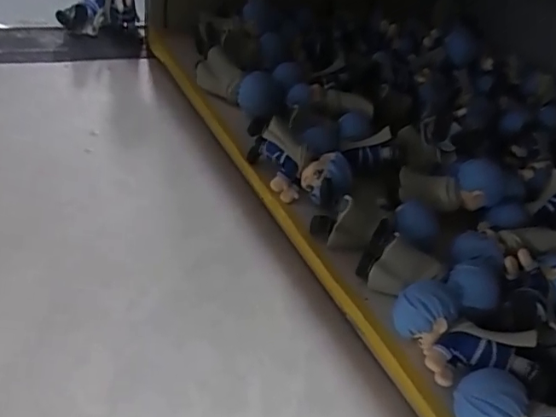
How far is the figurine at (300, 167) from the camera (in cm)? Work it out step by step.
Edge pixels: (247, 129), (349, 189)
Actual size ≈ 6.4 cm
Size in pixels = √((349 − 247)² + (189 − 129)²) = 118 px
Focal length ≈ 510 px
Distance from the camera = focal length × actual size / size in pixels = 510 × 6.4 / 118 = 27.7 cm
